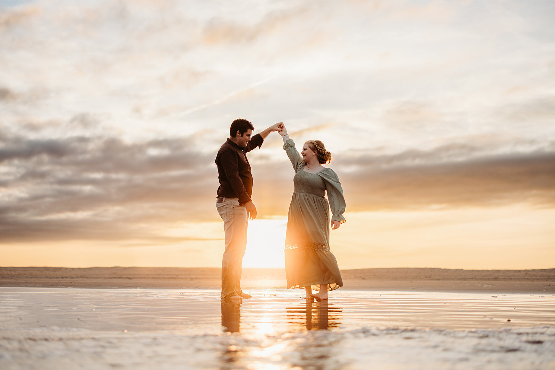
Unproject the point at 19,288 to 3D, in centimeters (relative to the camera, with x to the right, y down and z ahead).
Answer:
(-584, 234, 1061)

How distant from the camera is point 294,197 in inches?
288

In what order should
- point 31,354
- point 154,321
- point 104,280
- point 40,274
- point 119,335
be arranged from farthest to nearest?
point 40,274
point 104,280
point 154,321
point 119,335
point 31,354

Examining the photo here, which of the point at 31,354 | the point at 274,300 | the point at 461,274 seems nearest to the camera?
the point at 31,354

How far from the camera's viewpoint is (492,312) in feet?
15.6

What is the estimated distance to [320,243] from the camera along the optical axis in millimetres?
6938

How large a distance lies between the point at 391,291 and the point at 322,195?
396 centimetres

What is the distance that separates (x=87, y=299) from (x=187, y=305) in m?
1.93

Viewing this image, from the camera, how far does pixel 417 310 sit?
498 cm

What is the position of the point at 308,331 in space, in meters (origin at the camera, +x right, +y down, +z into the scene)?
(0.21, 1.00, 3.21)

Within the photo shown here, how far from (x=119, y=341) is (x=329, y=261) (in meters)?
4.39

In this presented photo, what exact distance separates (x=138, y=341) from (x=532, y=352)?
2231 mm

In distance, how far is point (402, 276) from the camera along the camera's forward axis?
24.6m

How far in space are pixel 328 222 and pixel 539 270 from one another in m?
24.3

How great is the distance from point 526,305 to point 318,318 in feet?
10.7

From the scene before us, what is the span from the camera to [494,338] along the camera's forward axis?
2.95 metres

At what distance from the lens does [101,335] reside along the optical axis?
3.07 meters

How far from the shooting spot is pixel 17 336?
119 inches

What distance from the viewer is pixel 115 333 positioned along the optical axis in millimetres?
3139

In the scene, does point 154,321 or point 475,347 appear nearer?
point 475,347

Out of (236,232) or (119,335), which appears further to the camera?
(236,232)

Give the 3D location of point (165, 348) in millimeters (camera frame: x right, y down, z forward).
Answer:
(-617, 900, 2576)

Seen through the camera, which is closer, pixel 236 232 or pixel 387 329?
pixel 387 329
